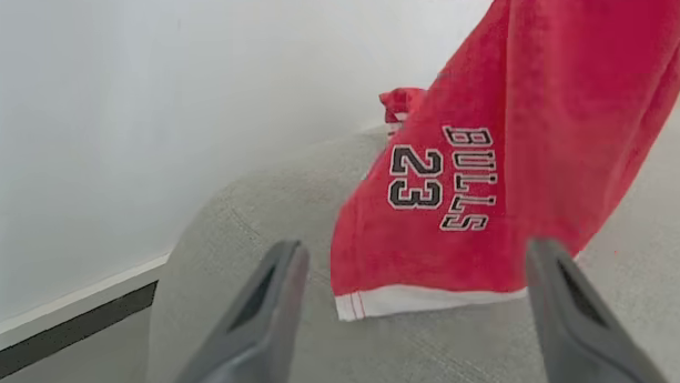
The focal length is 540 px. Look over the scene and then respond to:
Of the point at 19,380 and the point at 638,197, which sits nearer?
the point at 638,197

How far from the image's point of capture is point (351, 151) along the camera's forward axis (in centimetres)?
49.7

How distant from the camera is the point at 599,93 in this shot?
244 mm

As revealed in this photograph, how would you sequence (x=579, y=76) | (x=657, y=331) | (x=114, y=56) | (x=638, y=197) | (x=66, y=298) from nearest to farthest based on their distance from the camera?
(x=579, y=76)
(x=657, y=331)
(x=638, y=197)
(x=114, y=56)
(x=66, y=298)

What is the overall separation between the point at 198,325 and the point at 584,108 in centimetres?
30.4

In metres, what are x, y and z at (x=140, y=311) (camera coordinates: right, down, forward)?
(-0.266, 0.161, 0.751)

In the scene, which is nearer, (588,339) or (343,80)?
(588,339)

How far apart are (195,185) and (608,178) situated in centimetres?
57.9

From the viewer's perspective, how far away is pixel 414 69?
1.05 meters

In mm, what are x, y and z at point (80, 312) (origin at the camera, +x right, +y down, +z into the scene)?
(-304, 143, 665)

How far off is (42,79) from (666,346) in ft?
1.82

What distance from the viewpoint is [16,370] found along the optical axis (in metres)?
0.64

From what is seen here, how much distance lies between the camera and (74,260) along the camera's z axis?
0.64 meters

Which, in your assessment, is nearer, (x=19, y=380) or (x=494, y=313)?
(x=494, y=313)

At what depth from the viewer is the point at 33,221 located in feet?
1.90

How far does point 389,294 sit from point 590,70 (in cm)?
16.7

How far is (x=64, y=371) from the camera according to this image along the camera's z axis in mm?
651

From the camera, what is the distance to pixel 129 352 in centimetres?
69.5

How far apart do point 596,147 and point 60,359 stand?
2.129ft

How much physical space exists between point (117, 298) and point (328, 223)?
1.378 feet

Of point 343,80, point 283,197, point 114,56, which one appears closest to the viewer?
point 283,197

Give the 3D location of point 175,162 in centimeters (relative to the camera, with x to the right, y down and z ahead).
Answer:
(-20.0, -3.5, 69.2)

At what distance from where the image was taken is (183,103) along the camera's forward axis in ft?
2.16
